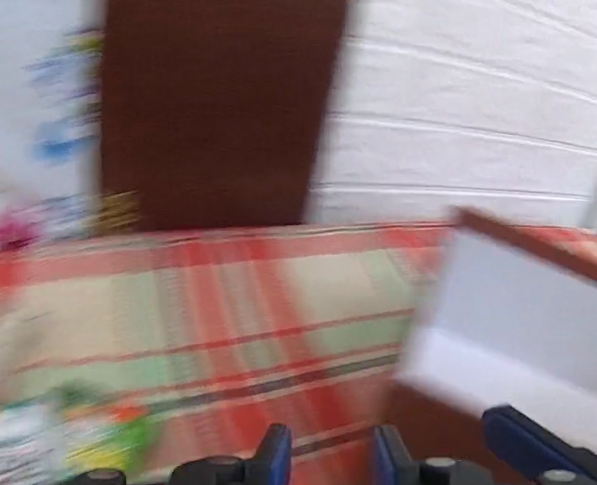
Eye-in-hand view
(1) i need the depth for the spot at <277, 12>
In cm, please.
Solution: The spot at <277, 12> sits about 40.7 centimetres away.
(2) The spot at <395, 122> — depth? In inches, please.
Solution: Maybe 21.1 inches.
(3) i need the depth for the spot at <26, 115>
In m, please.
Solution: 0.366 metres, roughly.
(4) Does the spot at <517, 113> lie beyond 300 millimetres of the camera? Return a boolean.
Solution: True
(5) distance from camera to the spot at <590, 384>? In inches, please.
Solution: 15.0 inches, roughly.
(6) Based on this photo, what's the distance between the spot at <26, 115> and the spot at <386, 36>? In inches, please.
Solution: Straight line: 12.5 inches.
